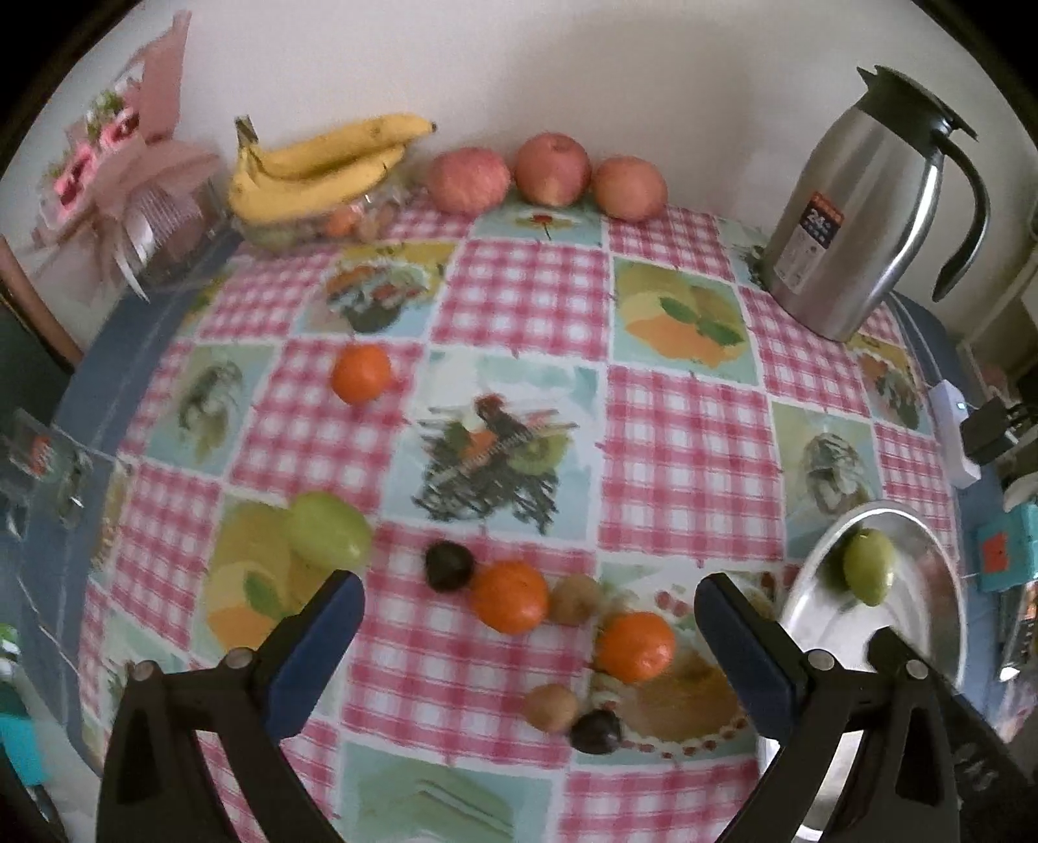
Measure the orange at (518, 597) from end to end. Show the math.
Real size ~ 3.5 cm
Opposite edges: (470, 597), (548, 597)
Size in pixels = 548 - 470 = 78 px
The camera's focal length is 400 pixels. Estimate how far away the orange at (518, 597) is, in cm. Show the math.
Distance from the camera = focal length * real size / size in pixels = 400 * 3.5 / 78 = 17.9 cm
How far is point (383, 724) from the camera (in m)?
0.162
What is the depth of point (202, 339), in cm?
26.2
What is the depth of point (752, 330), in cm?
26.8
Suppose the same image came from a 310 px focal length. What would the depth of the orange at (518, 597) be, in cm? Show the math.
Distance from the camera = focal length * real size / size in pixels = 310 * 3.5 / 78 = 13.9 cm
